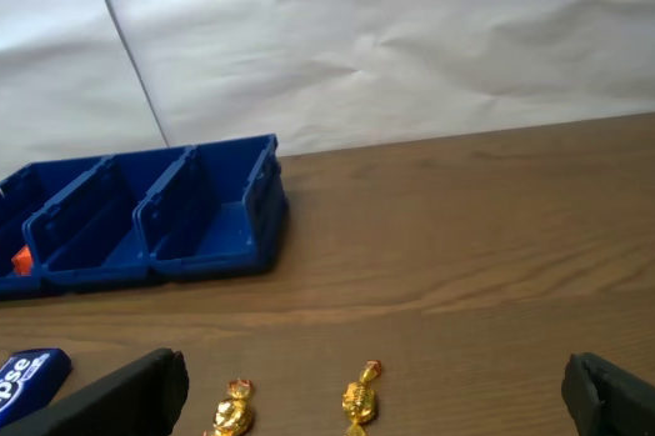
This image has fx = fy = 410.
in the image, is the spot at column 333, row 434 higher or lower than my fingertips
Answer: lower
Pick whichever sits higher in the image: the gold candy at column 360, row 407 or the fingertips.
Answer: the fingertips
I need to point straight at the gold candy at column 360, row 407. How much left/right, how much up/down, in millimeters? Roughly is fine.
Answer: left: 14 and down: 146
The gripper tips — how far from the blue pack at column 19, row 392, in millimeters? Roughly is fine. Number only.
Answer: 307
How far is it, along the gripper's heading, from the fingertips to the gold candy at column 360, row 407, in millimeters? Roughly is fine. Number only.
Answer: 98
